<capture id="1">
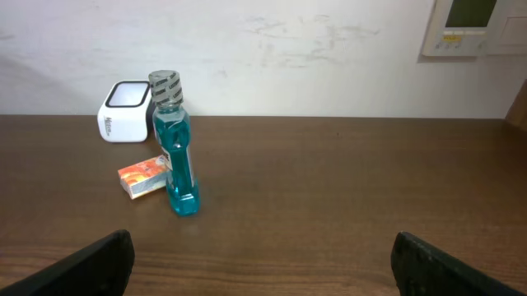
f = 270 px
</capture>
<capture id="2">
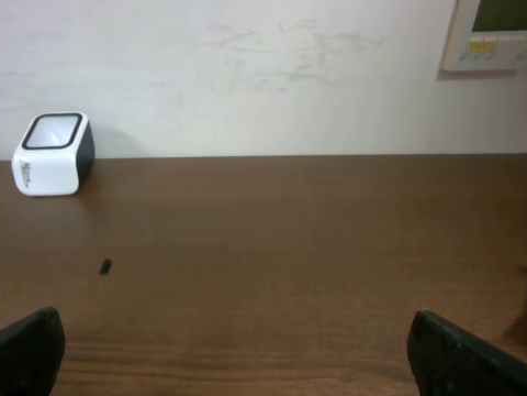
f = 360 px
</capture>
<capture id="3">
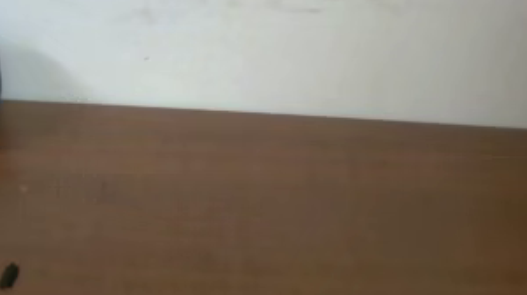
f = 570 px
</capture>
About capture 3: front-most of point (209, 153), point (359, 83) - Point (209, 153).
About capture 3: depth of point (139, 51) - 602 millimeters.
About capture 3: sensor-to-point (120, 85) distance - 617 millimeters.
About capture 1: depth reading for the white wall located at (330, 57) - 562 millimeters.
